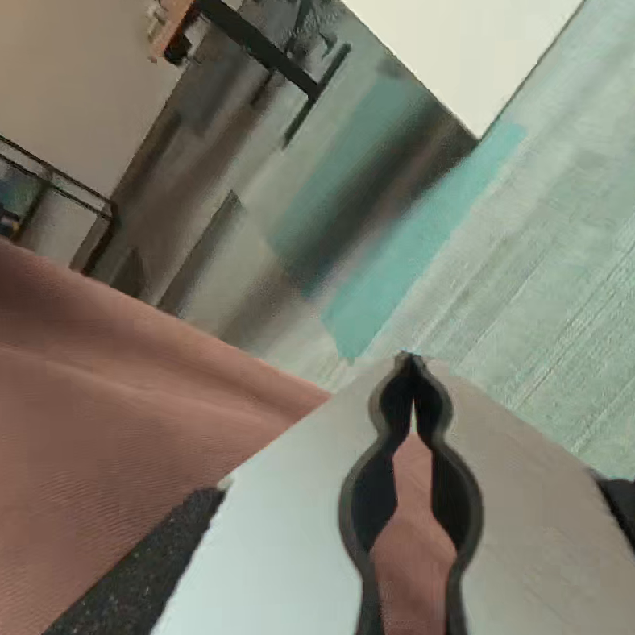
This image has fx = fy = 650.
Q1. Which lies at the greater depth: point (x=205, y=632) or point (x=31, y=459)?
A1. point (x=31, y=459)

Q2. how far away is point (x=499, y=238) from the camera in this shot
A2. 76.6 inches

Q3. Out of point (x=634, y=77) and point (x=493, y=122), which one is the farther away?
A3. point (x=493, y=122)

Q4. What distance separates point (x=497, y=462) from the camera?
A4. 3.8 inches

